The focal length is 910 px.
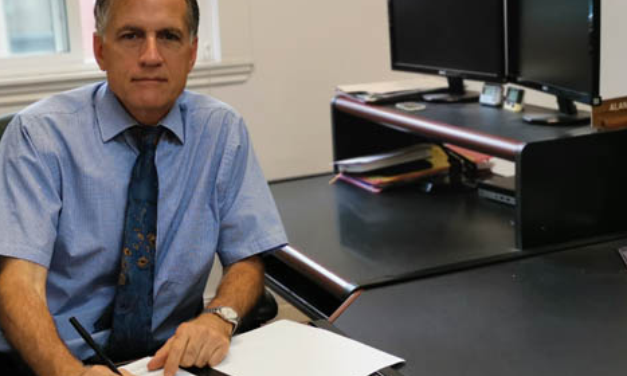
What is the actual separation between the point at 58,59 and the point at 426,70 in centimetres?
125

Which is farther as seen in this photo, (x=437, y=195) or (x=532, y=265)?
(x=437, y=195)

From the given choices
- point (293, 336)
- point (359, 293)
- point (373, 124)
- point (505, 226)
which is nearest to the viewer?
point (293, 336)

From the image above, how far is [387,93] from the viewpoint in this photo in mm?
2627

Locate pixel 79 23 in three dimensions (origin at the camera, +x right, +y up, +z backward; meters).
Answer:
(-0.78, 0.55, -3.03)

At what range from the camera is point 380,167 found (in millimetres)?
2611

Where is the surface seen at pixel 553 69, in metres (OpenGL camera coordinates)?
(0.57, 0.28, -2.14)

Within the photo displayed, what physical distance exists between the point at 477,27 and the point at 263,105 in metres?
1.02

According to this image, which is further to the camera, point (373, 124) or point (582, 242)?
point (373, 124)

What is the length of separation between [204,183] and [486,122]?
2.74 feet

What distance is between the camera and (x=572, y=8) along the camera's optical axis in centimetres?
202

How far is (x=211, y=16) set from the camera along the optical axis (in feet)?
10.3

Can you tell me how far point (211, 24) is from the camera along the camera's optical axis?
10.3 feet

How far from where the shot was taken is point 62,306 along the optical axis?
5.32 ft

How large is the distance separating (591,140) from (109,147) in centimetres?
104

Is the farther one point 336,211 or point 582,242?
point 336,211

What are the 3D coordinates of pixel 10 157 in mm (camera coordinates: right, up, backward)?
(-522, 52, -1569)

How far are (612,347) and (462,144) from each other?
78 cm

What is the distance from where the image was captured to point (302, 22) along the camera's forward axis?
3.19 meters

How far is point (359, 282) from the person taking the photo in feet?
5.94

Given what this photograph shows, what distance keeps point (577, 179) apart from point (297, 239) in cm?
66

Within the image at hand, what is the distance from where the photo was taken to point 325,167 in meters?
3.34

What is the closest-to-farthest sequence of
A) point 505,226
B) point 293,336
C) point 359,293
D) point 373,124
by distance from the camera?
point 293,336 → point 359,293 → point 505,226 → point 373,124
